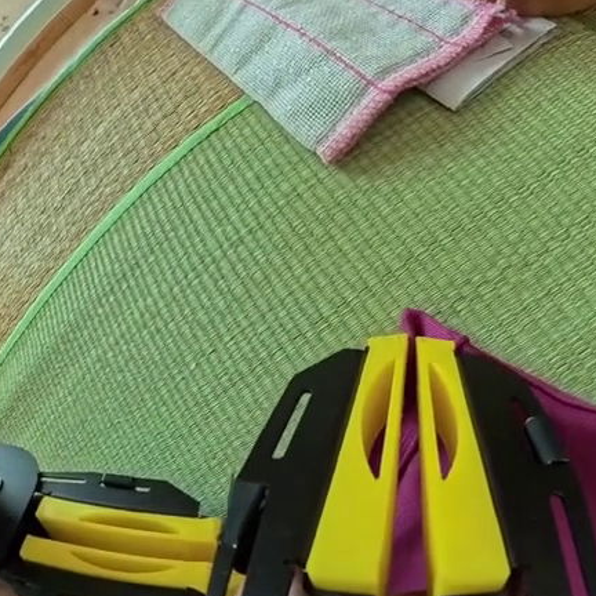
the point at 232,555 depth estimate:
6.3 cm
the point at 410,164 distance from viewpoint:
18.7 cm
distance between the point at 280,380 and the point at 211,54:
23.8 cm
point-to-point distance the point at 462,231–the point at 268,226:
10.2 cm
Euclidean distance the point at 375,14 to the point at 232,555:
27.3 cm
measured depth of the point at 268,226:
21.2 cm
